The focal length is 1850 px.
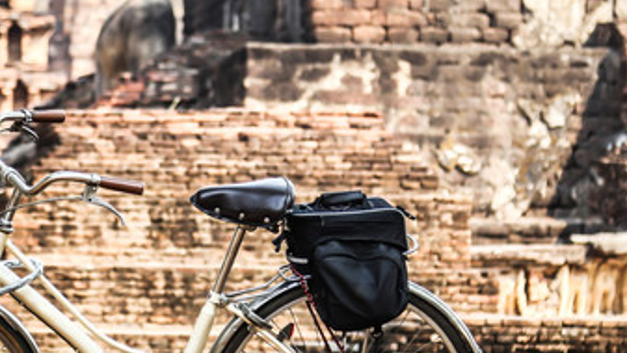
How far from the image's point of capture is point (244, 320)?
176 inches

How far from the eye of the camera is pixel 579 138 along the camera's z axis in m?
12.3

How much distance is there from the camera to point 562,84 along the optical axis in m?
12.3

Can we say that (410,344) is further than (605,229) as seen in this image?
No

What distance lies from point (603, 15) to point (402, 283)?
29.3ft

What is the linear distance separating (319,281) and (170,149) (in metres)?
5.78

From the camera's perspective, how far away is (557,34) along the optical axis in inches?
511

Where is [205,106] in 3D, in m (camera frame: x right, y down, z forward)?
(-0.74, -0.48, 12.71)

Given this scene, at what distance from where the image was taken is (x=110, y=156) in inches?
396

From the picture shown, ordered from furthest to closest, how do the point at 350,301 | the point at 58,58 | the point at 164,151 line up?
the point at 58,58, the point at 164,151, the point at 350,301

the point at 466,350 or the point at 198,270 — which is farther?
the point at 198,270

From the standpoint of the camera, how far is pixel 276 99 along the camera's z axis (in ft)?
38.7

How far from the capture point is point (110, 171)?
9.78 m

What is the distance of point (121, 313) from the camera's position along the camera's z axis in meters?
8.50

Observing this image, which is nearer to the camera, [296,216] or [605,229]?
[296,216]

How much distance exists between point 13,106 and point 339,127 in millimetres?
10296

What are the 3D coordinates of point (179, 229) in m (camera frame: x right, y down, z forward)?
(-0.68, 0.27, 9.37)

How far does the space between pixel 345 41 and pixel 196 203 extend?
8218mm

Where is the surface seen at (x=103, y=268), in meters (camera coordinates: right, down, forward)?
(-0.97, 0.43, 8.57)

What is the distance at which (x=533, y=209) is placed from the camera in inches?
482

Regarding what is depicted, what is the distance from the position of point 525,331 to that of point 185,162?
3258 millimetres

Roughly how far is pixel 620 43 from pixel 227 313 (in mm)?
8376

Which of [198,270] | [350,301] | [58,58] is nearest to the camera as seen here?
[350,301]
